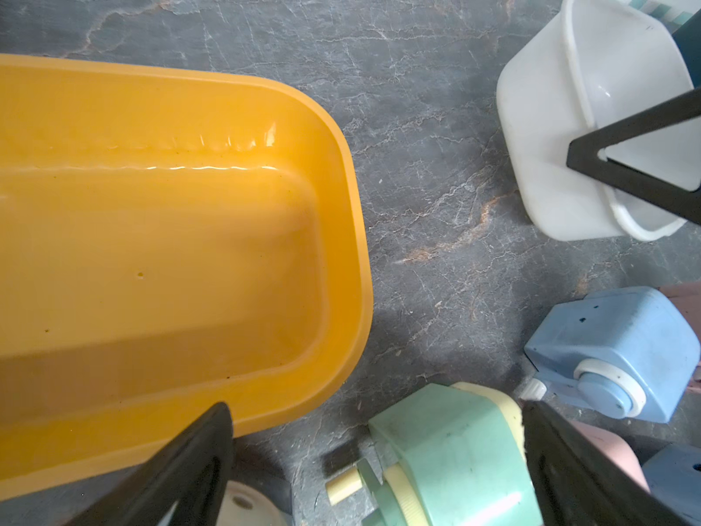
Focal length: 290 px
What's the depth to the surface at 314,317 (cm)?
Answer:
19.9 centimeters.
What distance separates the surface at 392,287 from the camera (cm)?
Answer:
21.9 centimeters.
What's the distance to the surface at 497,435 from the camera position (cm)?
Answer:
12.8 centimeters.
So how far away from us is the surface at 676,394 in this picture (cm)?
Answer:
15.8 centimeters.
please estimate depth for the surface at 518,309
Answer in cm.
Answer:
23.7 centimeters.
